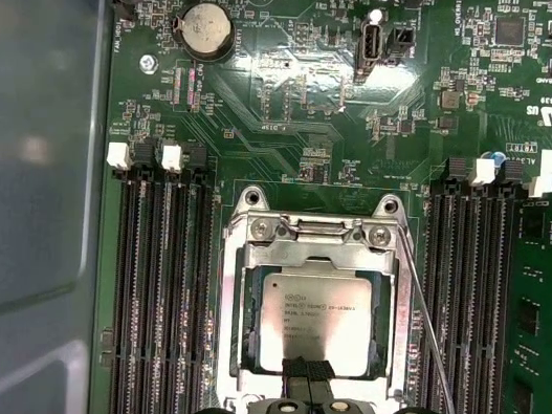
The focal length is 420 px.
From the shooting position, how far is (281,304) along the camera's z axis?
0.159 metres

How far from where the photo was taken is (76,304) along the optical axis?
0.525ft

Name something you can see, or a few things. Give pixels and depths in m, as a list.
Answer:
- cpu cover [387, 314]: 0.163 m

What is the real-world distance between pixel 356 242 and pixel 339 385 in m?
0.055

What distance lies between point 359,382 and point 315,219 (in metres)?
0.065

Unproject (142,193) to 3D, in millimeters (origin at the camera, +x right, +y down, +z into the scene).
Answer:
(-53, -5, 167)

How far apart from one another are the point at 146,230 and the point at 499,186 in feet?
0.451

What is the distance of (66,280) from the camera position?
6.02 inches

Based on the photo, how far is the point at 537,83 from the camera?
0.166 metres

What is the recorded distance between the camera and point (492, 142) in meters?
0.166

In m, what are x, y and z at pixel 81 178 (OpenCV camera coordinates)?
(-0.076, -0.011, 0.161)

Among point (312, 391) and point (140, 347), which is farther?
point (140, 347)

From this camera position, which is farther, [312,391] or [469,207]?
[469,207]

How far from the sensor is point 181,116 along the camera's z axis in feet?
0.562

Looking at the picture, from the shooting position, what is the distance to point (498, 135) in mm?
166

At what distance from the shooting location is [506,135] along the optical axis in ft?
0.544

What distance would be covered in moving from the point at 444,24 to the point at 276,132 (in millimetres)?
82
